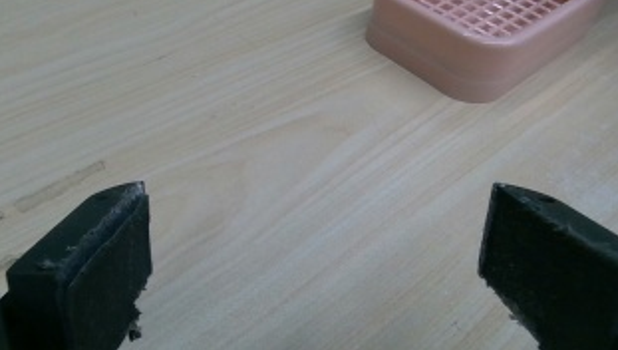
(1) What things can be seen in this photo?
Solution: A pink plastic basket-like item, a wooden surface, two gripper fingers
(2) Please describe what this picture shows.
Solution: Two dark gripper fingers are spread apart over a pale wood-grain surface, with a pink plastic item with a grid of holes partly in view at the top right.
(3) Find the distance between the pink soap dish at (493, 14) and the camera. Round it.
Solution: 25 cm
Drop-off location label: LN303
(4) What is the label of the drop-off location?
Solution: The drop-off location label is LN303.
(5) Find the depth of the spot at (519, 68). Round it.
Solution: 22 cm
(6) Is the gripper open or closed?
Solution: It is open
